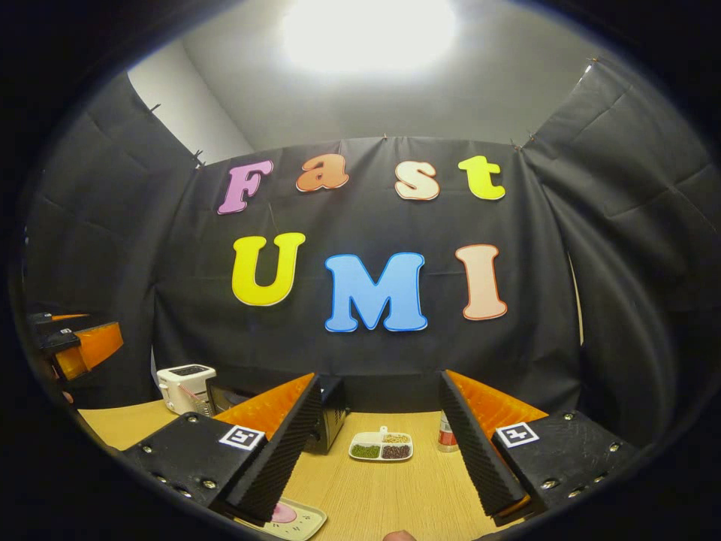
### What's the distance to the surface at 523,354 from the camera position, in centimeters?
The depth is 66.7 cm.

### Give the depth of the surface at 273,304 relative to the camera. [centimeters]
Depth: 84.3 cm.

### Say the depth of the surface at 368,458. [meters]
Approximately 0.398 m.

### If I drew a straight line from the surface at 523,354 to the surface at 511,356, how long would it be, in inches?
I get 2.0 in.

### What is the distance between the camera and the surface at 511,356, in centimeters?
It's 67.5 cm away.

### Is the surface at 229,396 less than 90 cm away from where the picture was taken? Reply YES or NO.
YES.

